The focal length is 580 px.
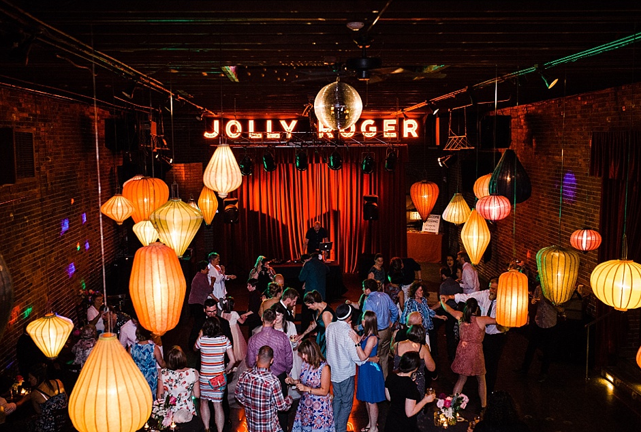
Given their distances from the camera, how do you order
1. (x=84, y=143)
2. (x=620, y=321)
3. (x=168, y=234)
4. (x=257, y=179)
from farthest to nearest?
(x=257, y=179) > (x=84, y=143) > (x=620, y=321) > (x=168, y=234)

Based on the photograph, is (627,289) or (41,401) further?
(41,401)

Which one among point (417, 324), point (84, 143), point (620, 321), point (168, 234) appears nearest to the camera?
point (168, 234)

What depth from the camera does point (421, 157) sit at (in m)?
15.3

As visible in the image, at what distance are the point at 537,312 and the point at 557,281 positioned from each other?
2477mm

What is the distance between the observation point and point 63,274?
8.15m

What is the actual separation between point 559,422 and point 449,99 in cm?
466

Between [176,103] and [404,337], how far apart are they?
18.4ft

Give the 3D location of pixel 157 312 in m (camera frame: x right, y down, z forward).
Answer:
(-0.85, 0.50, 3.02)

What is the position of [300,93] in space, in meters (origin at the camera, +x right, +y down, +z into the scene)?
(-0.26, -1.55, 7.29)

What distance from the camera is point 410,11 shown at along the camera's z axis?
3223 mm

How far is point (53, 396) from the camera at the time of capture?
5191mm

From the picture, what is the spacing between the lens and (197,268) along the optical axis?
1135cm

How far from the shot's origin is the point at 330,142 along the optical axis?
37.9 feet

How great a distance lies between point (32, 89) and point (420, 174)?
10.5 m

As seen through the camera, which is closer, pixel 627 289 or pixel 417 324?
pixel 627 289

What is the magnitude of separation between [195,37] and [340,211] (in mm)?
9441

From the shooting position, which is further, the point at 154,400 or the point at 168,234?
the point at 154,400

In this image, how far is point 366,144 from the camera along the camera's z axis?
443 inches

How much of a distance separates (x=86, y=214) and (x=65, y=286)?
58.6 inches

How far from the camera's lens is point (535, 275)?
8977mm

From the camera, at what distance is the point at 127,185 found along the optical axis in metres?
4.84

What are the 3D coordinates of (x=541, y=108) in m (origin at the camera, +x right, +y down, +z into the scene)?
(3.43, -1.68, 8.98)
